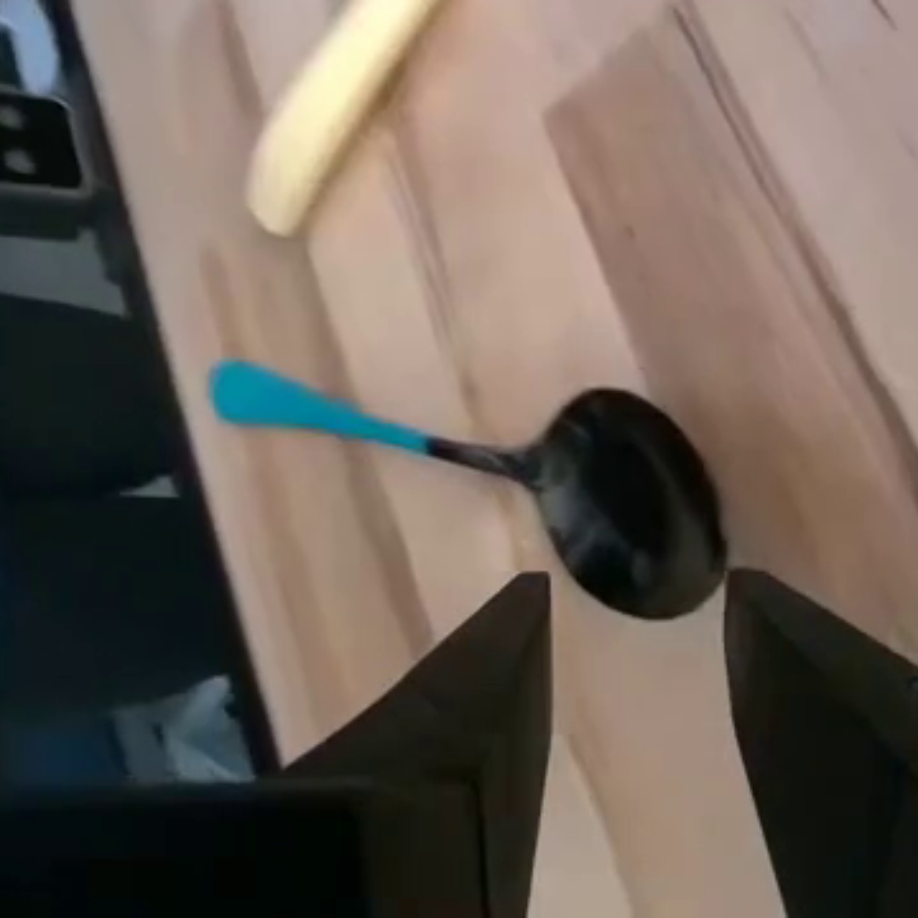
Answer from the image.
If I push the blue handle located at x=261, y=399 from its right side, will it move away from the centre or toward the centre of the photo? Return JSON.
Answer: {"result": "away from the centre"}
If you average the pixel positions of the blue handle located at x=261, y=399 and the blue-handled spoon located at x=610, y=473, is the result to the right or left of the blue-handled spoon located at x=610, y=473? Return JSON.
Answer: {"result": "left"}
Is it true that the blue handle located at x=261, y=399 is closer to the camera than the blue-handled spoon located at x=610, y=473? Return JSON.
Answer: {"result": "no"}
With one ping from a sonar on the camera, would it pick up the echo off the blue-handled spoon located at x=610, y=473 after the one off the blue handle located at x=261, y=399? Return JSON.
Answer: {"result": "no"}
